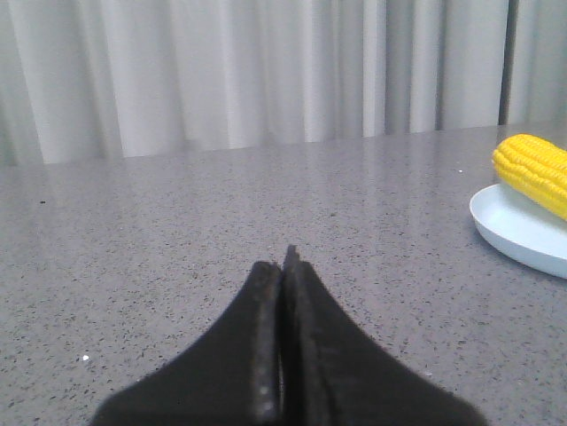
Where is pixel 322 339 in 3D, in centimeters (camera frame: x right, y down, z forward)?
(0.7, 2.6, 7.9)

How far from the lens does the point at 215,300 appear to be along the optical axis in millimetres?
304

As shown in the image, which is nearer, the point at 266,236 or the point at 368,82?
the point at 266,236

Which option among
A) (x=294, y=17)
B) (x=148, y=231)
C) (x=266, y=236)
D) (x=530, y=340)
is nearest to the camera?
(x=530, y=340)

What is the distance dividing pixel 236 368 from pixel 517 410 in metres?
0.189

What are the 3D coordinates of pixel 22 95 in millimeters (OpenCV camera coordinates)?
(-425, -159, 711)

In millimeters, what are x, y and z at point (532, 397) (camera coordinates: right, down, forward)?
(118, 96, 207)

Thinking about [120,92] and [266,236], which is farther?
[120,92]

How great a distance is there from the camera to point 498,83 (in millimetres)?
757

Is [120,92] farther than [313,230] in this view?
Yes

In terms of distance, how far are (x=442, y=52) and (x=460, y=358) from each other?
0.650 m

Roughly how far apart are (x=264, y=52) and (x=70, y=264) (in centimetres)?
48.4

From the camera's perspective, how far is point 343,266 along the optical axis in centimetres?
33.7

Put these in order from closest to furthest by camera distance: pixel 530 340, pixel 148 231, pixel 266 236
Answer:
pixel 530 340, pixel 266 236, pixel 148 231

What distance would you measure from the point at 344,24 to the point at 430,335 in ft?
1.930

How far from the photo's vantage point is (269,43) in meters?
0.723

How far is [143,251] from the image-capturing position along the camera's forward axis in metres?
0.388

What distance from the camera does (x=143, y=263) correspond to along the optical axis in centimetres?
36.5

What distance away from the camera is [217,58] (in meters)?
0.707

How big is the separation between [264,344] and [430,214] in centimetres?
37.5

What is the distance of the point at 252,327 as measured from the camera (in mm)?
82

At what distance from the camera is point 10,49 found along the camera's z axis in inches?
26.96

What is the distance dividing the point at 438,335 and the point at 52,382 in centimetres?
21.8
